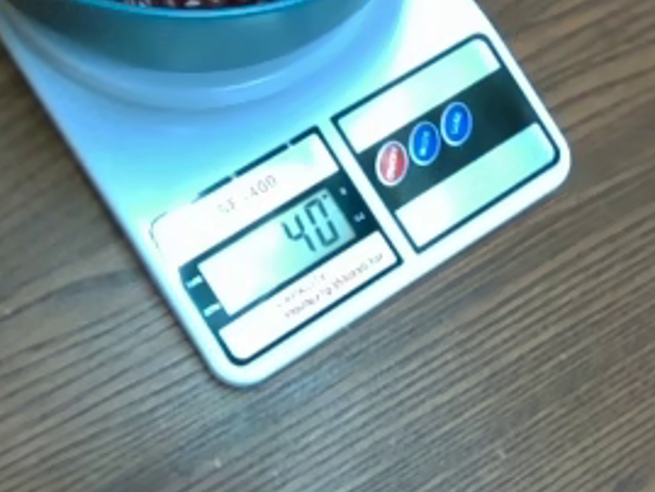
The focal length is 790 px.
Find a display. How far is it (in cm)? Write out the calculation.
Position in the image: (303, 232)
Opposite edges: (216, 288), (342, 210)
Apparent size = sqrt((342 - 216)^2 + (288 - 210)^2) = 148 px
True size ≈ 5.0 cm
Distance = focal length * true size / apparent size = 790 * 5.0 / 148 = 26.7 cm
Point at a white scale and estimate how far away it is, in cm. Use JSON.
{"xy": [303, 174], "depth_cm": 26.8}
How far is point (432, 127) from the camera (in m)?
0.278
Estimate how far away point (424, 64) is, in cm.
28.1
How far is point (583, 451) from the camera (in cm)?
27.8
